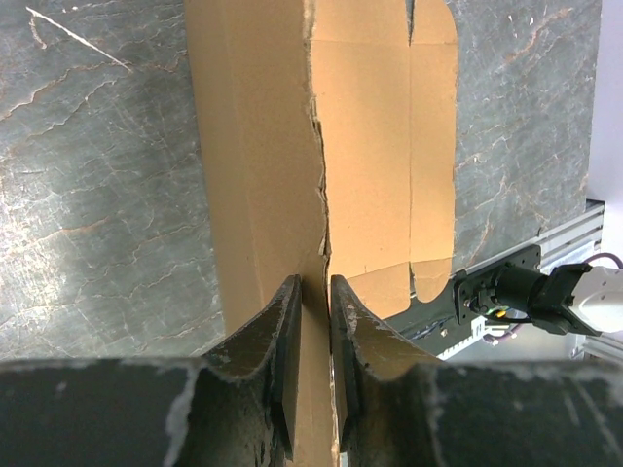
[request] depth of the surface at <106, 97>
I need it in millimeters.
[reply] Roughly 283 millimeters from the viewpoint.
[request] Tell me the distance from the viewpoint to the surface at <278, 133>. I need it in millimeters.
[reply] I'd say 149 millimeters.
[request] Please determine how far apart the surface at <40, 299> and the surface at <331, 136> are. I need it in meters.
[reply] 0.284 meters or so.
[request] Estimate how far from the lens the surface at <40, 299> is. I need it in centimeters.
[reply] About 28.7 centimeters.
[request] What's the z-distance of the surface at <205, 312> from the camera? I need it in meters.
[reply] About 0.357 meters.
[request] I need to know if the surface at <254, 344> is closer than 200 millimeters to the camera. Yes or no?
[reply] Yes.
